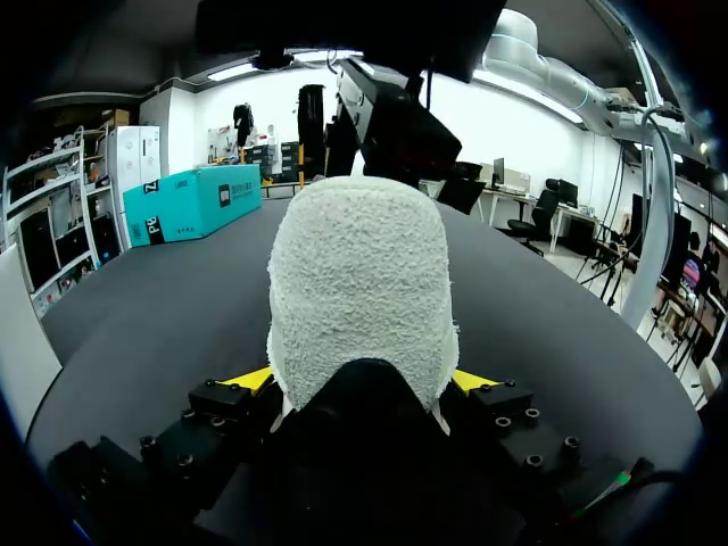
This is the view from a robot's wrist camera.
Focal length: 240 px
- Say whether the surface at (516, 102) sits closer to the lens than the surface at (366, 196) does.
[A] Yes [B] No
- [B]
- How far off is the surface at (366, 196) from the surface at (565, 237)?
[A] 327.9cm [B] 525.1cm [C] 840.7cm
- [B]
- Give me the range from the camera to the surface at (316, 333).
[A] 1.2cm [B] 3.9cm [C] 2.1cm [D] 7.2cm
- [D]
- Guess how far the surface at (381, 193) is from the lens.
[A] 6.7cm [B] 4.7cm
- [A]
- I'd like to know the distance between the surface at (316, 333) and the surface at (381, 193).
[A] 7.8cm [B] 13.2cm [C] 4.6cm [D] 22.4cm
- [C]
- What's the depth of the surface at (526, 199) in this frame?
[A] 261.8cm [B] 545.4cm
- [A]
